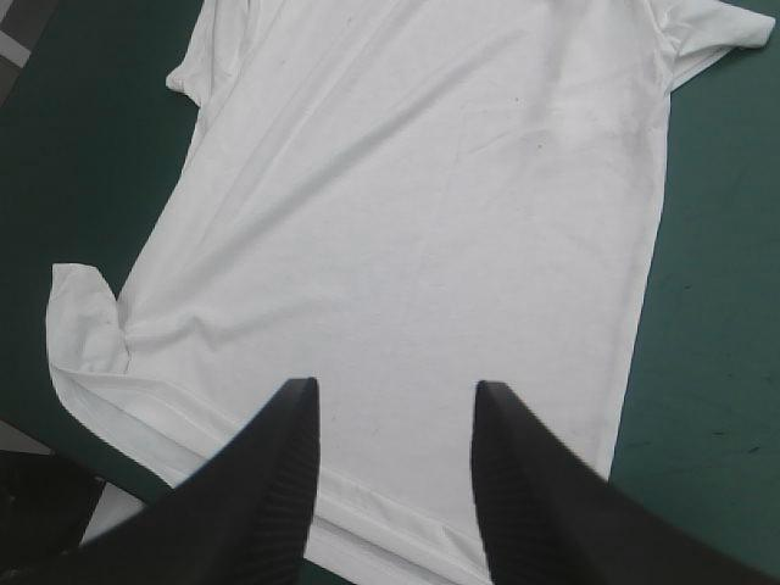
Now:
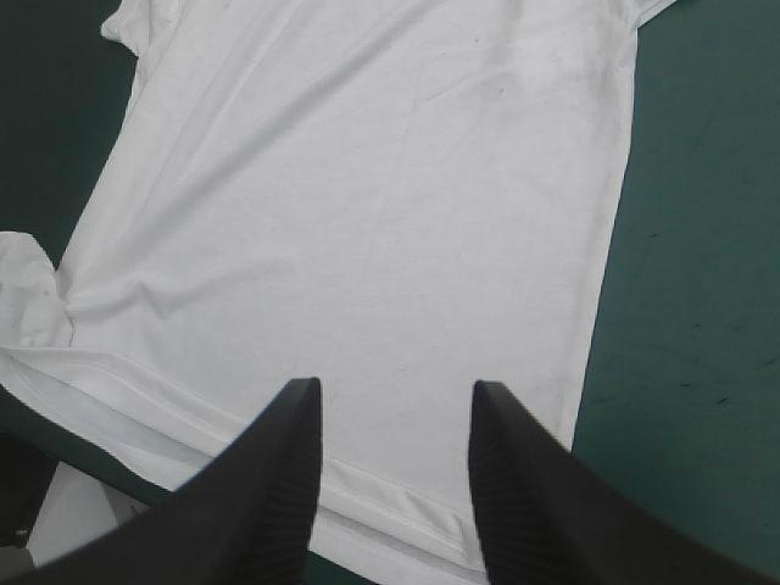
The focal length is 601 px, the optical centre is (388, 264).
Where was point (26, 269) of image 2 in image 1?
[90, 299]
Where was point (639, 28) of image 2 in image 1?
[671, 92]
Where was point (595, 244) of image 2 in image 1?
[630, 294]
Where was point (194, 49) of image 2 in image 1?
[252, 101]
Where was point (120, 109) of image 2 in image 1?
[180, 153]
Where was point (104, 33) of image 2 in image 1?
[169, 84]
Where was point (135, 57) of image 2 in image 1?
[197, 107]
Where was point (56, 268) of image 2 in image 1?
[116, 300]
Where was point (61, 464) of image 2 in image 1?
[108, 486]
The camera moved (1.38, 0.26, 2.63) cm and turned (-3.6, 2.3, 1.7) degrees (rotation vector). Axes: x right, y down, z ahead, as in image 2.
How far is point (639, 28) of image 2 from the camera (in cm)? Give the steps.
Match in image 1: (671, 92)
Lens distortion: small
Without the rotation = (671, 92) rotated by (3.6, -2.3, -1.7) degrees = (642, 46)
Shift in y = 46 - 28 = 18 px
Pixels from centre = 46 - 264 = -218 px
Depth = (focal length × move down - pixels from centre × move ahead) / shift = (601 × 0.26 - (-218) × 2.63) / 18 = (156.26 - (-573.34)) / 18 = 729.6 / 18 = 40.5 cm
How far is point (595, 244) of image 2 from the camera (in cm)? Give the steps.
Match in image 1: (630, 294)
Lens distortion: small
Without the rotation = (630, 294) rotated by (3.6, -2.3, -1.7) degrees = (602, 249)
Shift in x = 602 - 595 = 7 px, too small to triangulate
Estimated depth ≈ 36.9 cm
